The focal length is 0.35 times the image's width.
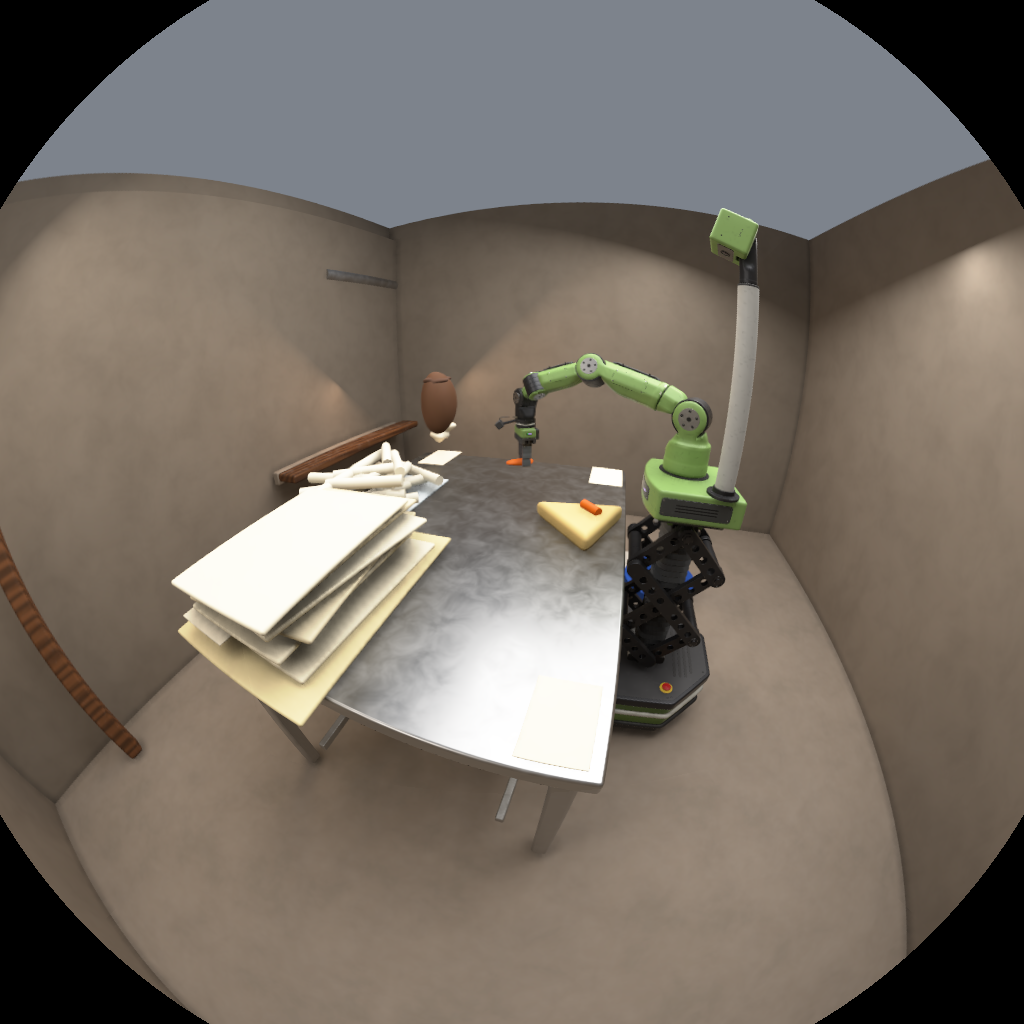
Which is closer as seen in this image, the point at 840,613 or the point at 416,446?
the point at 840,613

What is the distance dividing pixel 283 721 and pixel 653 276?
3.104 metres

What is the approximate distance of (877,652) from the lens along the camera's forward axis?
95.6 centimetres

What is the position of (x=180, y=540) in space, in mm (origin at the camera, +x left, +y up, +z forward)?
(1606, -138, 1208)

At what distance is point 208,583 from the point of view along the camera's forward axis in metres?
0.475

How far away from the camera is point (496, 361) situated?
260.4 centimetres

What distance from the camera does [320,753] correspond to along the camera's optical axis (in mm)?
993

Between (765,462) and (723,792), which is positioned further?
(765,462)

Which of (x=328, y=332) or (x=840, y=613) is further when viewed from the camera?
(x=328, y=332)

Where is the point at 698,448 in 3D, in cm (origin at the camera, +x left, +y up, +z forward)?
(-48.9, 16.7, 84.4)

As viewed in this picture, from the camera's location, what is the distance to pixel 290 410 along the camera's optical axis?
1.828 metres

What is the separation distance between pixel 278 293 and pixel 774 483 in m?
3.694

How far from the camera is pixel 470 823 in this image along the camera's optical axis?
829 mm

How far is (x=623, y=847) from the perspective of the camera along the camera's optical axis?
0.725 m

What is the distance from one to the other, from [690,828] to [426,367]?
10.811ft

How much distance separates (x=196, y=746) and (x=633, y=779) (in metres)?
1.737

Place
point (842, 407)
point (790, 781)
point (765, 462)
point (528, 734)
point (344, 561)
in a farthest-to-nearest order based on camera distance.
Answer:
point (765, 462) → point (842, 407) → point (790, 781) → point (344, 561) → point (528, 734)

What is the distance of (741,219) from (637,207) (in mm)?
2078

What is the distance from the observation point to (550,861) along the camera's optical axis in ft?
2.316

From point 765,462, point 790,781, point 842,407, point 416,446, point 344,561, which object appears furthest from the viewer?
point 416,446

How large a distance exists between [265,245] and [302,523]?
185.8 cm

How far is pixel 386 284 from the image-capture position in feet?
7.805

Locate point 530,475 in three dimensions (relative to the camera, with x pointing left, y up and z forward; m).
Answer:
(-0.074, 0.146, 1.424)
